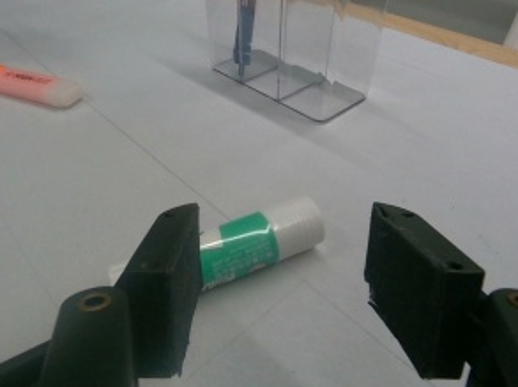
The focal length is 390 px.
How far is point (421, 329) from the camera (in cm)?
7.7
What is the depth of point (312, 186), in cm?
22.6
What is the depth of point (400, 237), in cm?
8.4
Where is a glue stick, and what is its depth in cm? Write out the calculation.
Pixel: (239, 242)
Edge pixels: (248, 214), (267, 265)
Span in the image = √((267 - 248)² + (265 - 214)²) = 54 px
True span ≈ 2.5 cm
Distance from the camera = focal length × true span / span in the image = 390 × 2.5 / 54 = 18.1 cm
